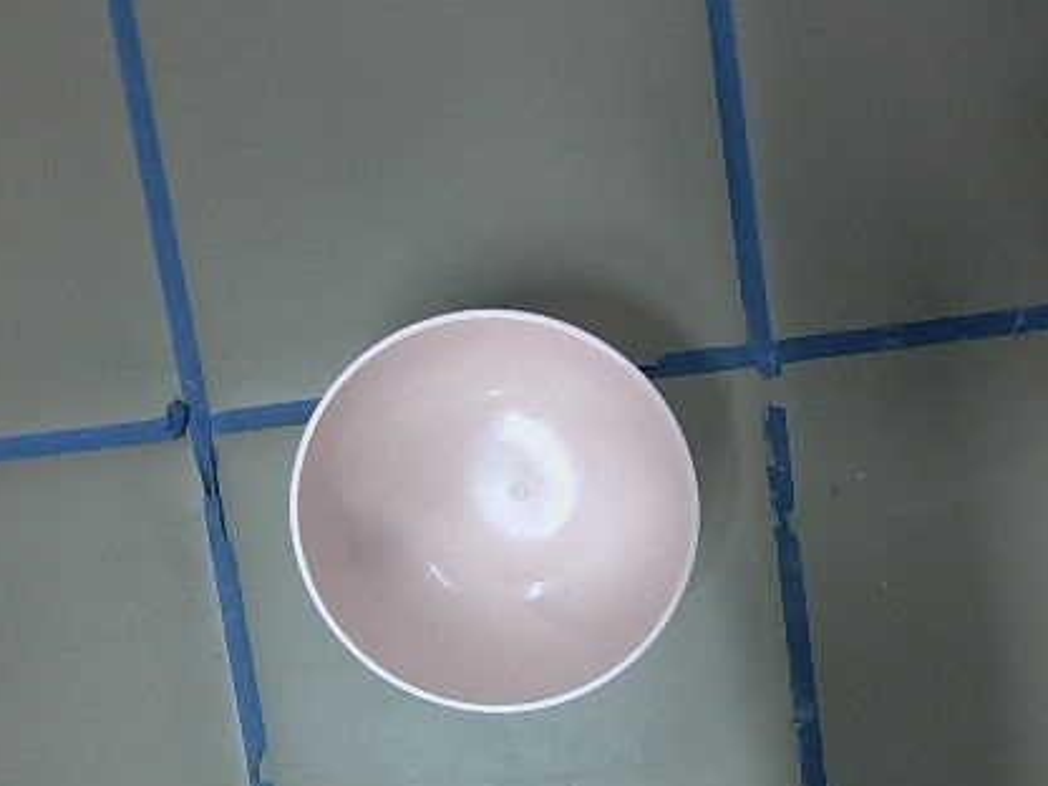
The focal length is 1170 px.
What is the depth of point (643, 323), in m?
0.483
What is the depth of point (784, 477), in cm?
48.9
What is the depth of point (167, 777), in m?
0.514
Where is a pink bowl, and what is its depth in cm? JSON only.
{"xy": [492, 492], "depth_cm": 48.6}
